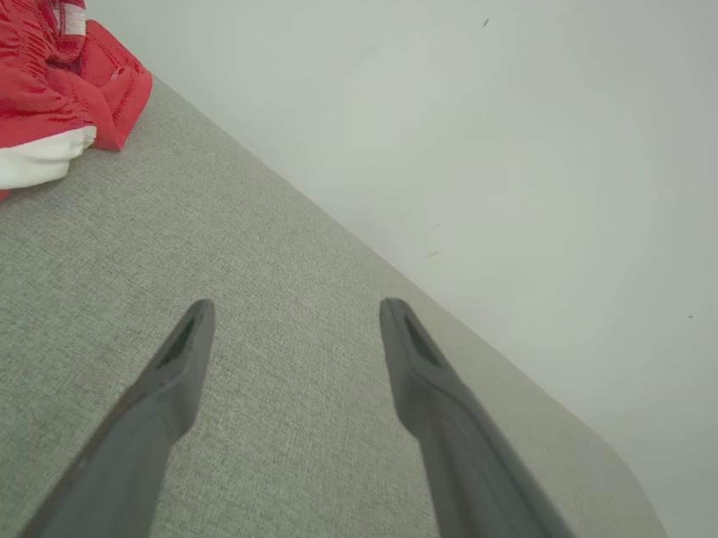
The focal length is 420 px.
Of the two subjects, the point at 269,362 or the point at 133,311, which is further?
the point at 269,362

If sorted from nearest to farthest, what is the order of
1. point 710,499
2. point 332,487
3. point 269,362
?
point 332,487 < point 269,362 < point 710,499

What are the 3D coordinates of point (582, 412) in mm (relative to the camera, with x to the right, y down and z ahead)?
(422, 273, 827)

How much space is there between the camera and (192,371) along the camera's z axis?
0.266 ft

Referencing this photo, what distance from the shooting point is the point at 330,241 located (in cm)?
39.6

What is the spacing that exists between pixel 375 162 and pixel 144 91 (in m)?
0.362

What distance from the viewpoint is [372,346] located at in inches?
12.38

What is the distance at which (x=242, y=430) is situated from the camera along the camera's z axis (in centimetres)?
18.6

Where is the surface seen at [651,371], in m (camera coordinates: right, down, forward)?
(0.508, 0.182, 0.780)

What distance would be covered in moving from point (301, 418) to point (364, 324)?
12.1 cm

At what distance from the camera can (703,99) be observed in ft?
1.865

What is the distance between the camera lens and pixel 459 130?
1.894ft

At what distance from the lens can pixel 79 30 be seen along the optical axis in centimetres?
27.0

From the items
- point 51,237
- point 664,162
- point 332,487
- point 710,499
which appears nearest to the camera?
point 51,237

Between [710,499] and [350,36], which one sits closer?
[350,36]

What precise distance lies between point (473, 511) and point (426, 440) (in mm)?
18

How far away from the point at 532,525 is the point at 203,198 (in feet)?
0.906

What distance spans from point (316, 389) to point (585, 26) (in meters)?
0.531

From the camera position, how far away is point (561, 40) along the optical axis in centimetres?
53.2

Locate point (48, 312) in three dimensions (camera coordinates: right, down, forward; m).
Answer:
(-0.130, 0.018, 0.156)

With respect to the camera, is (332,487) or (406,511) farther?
(406,511)

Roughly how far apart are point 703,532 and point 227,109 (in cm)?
138.4

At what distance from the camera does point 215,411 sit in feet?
0.599
